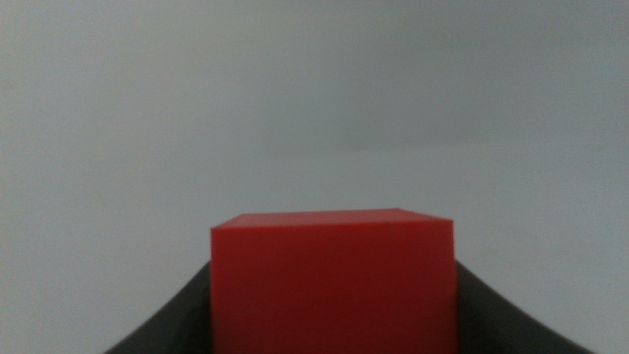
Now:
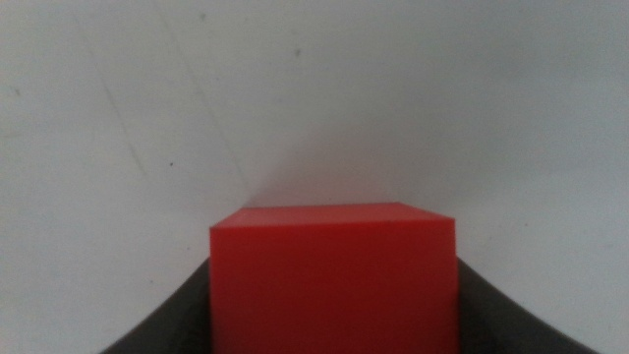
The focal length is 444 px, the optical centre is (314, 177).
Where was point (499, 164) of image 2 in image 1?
out of view
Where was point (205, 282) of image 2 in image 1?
on the gripper
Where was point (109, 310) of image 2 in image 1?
out of view
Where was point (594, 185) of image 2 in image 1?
out of view
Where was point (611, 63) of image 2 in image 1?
out of view
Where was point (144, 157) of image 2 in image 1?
out of view
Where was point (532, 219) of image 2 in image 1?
out of view
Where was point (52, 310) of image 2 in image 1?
out of view
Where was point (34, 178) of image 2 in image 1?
out of view
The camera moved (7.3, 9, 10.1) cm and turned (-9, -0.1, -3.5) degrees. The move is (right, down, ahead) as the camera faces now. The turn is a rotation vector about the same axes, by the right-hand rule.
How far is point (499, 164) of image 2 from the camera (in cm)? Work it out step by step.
In image 1: out of view, so can't triangulate
Depth by eye ≈ 15.5 cm
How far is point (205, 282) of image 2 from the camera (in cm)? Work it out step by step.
In image 1: it moves with the camera, so can't triangulate
Depth by eye ≈ 10.2 cm
